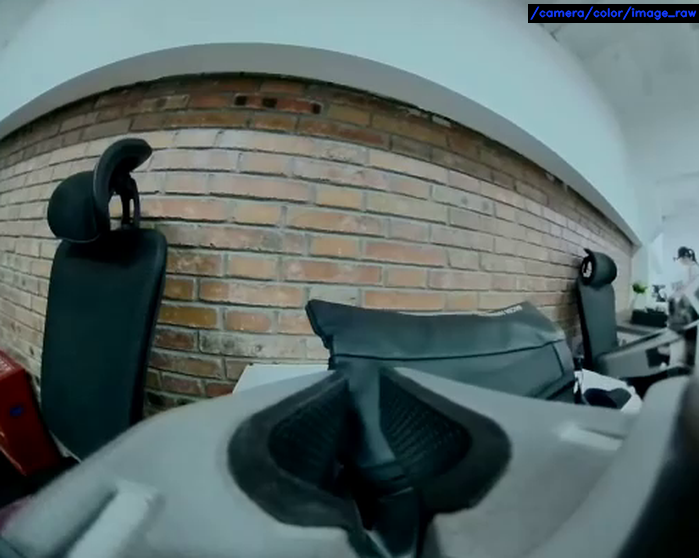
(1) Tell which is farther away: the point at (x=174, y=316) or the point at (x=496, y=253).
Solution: It's the point at (x=496, y=253).
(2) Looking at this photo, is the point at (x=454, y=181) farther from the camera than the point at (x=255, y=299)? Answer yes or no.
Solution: yes
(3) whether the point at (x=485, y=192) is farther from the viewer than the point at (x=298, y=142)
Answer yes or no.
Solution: yes
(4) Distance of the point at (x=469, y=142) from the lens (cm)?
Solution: Estimated at 51.4 centimetres.
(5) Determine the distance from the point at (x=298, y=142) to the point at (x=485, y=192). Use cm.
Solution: The distance is about 54.4 centimetres.
